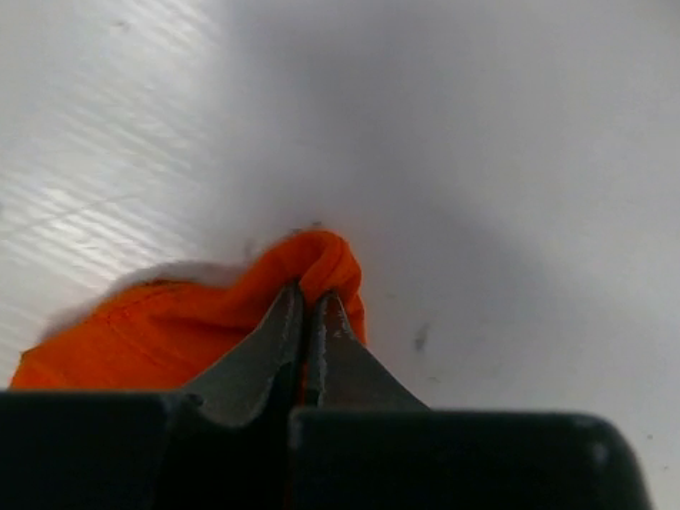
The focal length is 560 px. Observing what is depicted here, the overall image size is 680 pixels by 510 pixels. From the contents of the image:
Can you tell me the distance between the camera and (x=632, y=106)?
0.144 meters

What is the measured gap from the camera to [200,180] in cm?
13.8

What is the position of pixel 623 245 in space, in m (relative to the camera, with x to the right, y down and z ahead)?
(0.081, -0.003, 0.159)

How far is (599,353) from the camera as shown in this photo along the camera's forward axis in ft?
0.562

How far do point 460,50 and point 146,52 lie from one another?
75 millimetres

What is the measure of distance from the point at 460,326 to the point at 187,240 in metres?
0.080

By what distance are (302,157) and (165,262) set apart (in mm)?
45

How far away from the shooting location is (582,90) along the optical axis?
14.1 centimetres

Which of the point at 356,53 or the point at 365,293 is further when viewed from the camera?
the point at 365,293

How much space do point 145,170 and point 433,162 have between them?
72 mm

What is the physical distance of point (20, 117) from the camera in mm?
128

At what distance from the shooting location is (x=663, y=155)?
15.0cm

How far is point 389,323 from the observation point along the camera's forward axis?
0.159 metres

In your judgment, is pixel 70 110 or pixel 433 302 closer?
pixel 70 110

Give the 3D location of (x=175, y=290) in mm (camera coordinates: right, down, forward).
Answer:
(-43, 9, 145)

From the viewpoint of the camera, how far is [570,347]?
16.9 centimetres

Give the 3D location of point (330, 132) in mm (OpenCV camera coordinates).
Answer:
(-2, -31, 138)

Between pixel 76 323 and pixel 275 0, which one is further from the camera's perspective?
pixel 76 323

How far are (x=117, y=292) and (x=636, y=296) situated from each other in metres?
0.147

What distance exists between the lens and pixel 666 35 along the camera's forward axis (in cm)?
13.8

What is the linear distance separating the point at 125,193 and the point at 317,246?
0.050 m
